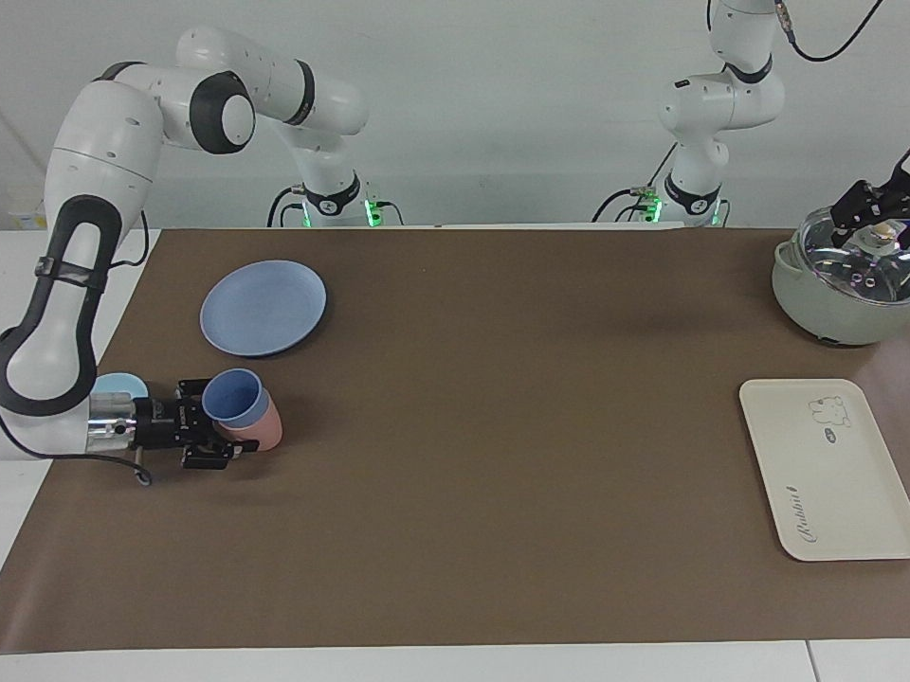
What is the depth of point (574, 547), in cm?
86.4
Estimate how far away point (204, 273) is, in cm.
115.5
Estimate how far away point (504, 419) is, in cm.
98.4
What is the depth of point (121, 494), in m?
0.89
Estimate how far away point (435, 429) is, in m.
0.97
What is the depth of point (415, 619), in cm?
80.4
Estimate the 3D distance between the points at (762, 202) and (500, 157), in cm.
93.9
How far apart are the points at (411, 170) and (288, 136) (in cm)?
72.8
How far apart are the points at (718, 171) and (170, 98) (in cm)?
100.7
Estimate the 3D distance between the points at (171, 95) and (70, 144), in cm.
14.6
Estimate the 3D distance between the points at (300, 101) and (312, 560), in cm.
76.5
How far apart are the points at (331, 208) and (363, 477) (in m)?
0.65
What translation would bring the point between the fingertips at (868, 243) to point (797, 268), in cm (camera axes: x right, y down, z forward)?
3.0, 0.1, 25.8
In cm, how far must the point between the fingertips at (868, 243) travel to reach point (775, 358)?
32.8
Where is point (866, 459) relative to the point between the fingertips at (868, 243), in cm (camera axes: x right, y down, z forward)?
9.9, 32.3, 16.9
